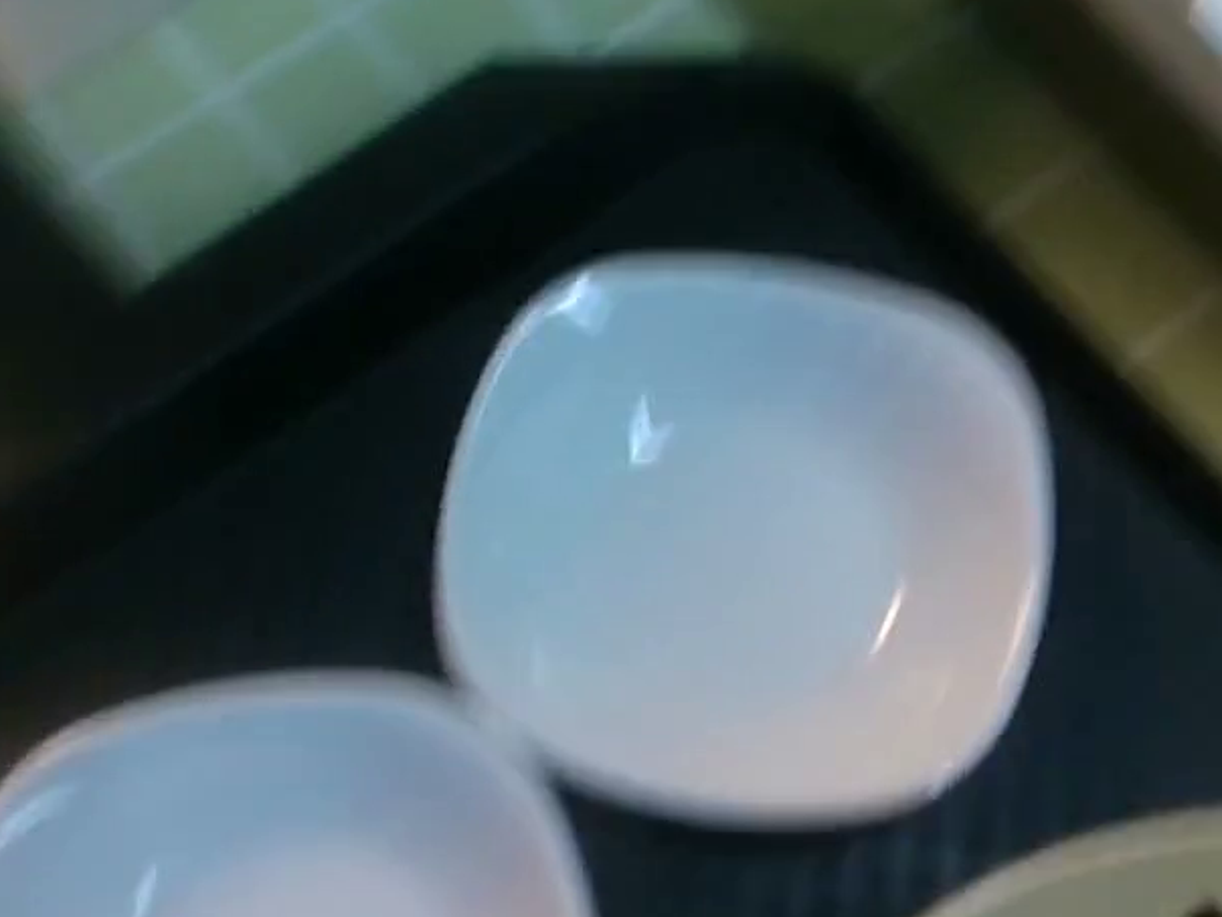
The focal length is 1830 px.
Question: Looking at the picture, what's the actual width of the white dish at (747, 482)? Answer in cm. Leave out the unit.
Answer: 13.2

Question: How far is the white dish at (747, 482) from me, looking through this camera? Answer in cm. Leave out the unit.
Answer: 41.9

